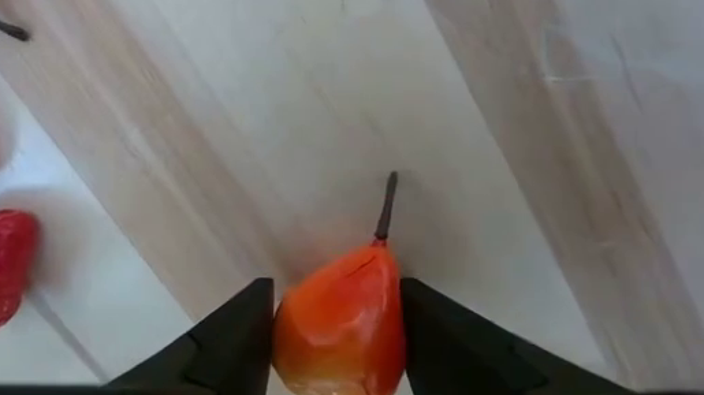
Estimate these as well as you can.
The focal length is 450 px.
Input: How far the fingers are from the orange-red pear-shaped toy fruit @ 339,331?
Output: 0.020 meters
